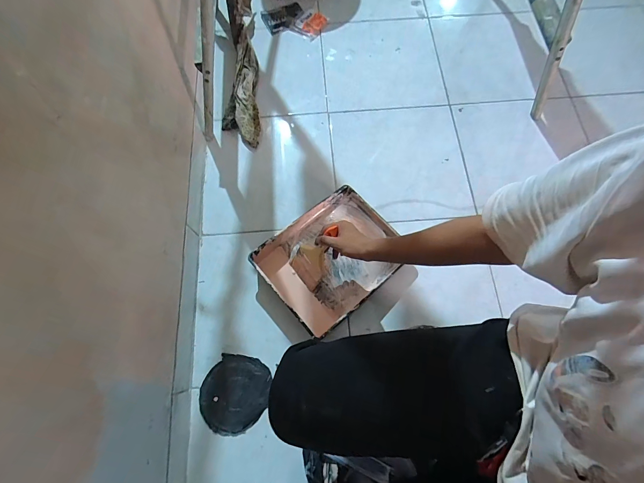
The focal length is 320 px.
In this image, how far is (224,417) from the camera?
75.1 cm

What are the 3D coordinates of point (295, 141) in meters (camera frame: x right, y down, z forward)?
(-0.083, -0.311, 0.994)

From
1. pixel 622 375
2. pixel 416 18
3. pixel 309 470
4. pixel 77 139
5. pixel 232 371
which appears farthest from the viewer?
pixel 416 18

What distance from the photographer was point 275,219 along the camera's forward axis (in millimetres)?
907

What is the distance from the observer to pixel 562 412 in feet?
1.005

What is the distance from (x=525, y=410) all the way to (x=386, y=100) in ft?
3.012

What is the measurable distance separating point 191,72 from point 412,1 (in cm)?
82.8

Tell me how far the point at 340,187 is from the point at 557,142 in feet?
2.400

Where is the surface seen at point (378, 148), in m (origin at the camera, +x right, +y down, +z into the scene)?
(0.171, -0.283, 0.976)

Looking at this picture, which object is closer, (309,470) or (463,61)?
(309,470)

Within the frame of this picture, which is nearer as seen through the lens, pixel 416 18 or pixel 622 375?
pixel 622 375

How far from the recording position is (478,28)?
1134 mm

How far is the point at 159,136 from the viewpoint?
27.60 inches

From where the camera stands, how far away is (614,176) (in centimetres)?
24.6

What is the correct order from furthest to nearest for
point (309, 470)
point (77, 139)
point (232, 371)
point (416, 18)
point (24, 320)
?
point (416, 18) > point (232, 371) > point (309, 470) > point (77, 139) > point (24, 320)

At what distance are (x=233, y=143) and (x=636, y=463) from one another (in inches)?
40.11

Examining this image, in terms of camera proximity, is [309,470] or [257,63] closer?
[309,470]

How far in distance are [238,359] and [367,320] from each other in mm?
337

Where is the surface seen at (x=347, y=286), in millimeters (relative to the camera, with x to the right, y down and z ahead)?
(66, 117, 827)

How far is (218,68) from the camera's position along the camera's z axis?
104.8 centimetres

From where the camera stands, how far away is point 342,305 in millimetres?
819

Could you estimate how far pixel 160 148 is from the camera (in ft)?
2.303

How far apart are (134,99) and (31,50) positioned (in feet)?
0.716
